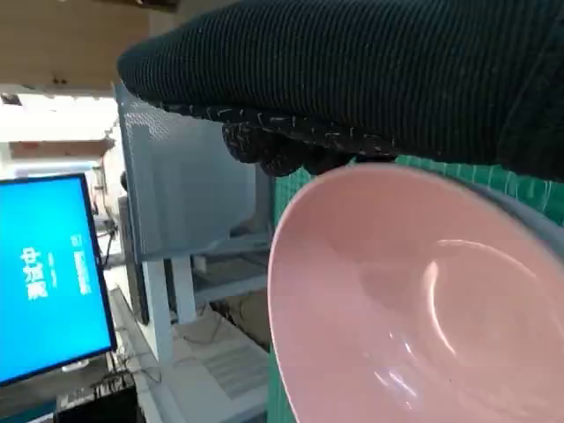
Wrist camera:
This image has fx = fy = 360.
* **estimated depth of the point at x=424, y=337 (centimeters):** 14.2
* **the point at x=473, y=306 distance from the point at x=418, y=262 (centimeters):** 2.4
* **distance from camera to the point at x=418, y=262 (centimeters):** 13.3
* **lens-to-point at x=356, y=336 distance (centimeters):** 15.1
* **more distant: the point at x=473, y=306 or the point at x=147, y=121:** point at x=147, y=121
